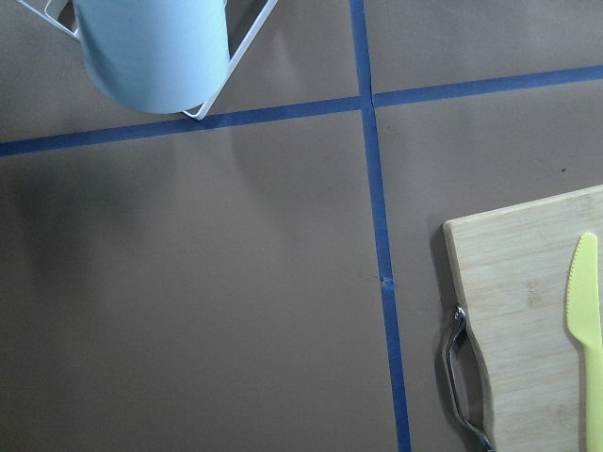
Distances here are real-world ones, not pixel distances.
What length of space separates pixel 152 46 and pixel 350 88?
161mm

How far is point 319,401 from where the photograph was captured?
13.15 inches

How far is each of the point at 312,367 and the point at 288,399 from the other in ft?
0.101

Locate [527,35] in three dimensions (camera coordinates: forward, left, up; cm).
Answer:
(31.0, -16.0, 13.8)

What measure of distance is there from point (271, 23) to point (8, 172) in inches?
8.78

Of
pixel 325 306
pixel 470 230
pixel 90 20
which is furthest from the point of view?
pixel 325 306

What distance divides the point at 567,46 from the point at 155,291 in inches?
13.68

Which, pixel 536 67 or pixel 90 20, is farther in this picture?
pixel 536 67

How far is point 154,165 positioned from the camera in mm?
322

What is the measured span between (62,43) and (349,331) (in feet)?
0.975

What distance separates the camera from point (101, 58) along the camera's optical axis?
0.199m

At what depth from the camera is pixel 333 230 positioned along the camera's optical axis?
323mm

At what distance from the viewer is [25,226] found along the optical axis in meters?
0.326

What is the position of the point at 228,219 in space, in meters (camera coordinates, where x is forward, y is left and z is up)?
(0.324, 0.054, 0.006)

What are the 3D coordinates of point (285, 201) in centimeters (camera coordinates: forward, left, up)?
(32.2, 1.2, 2.0)

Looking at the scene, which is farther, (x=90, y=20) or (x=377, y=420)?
(x=377, y=420)

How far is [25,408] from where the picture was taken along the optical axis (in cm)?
33.6

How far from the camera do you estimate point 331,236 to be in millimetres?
324

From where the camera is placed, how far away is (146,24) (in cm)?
18.2

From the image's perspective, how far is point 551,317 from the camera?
31.1 cm

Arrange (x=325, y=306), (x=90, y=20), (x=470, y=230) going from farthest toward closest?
(x=325, y=306), (x=470, y=230), (x=90, y=20)

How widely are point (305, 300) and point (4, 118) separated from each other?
0.260 metres

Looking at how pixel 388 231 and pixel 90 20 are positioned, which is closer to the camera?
pixel 90 20
